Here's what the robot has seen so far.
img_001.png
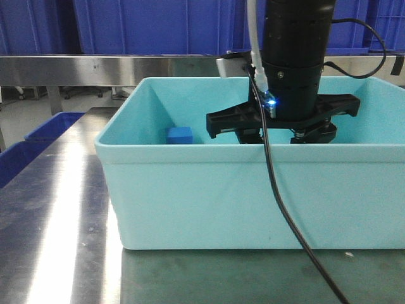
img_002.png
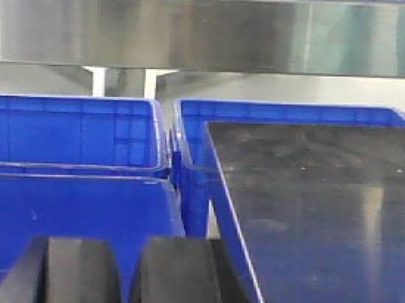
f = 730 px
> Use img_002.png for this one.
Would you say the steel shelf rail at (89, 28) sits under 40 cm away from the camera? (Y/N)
N
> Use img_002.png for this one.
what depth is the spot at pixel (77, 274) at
around 10.7 cm
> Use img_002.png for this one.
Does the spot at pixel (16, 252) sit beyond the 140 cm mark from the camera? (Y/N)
N
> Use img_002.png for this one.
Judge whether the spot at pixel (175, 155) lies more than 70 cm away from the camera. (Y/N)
Y
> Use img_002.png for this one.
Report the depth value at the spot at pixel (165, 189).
around 111.2 cm
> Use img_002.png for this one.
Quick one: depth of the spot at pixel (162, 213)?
around 113.3 cm
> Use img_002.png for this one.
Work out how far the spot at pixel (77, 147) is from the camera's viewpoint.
around 139.6 cm
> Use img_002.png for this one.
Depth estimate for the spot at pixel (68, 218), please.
around 108.4 cm
